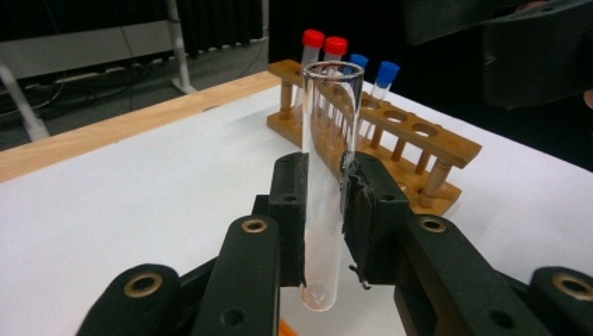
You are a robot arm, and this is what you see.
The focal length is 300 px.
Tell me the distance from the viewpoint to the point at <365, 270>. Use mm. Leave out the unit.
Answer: 82
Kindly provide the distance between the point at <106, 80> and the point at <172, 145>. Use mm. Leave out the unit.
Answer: 1912
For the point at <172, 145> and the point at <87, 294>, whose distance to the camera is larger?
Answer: point at <172, 145>
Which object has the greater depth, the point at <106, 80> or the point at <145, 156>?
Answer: point at <106, 80>
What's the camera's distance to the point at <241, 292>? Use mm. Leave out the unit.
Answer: 52
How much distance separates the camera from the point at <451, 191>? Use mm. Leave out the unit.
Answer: 313
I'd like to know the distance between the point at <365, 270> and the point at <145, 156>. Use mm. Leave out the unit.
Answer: 330
